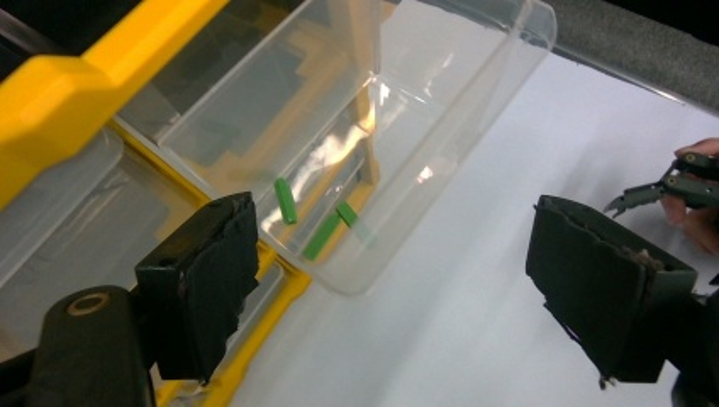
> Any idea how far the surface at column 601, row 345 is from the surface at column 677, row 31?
158.9 cm
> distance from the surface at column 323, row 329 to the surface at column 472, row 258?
17.1 cm
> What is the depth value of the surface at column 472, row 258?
38.6 cm
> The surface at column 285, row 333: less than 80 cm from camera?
Yes
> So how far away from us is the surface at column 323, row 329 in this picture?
37.0 cm
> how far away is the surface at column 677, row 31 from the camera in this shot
118.1 cm
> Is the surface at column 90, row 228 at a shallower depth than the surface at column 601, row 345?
No
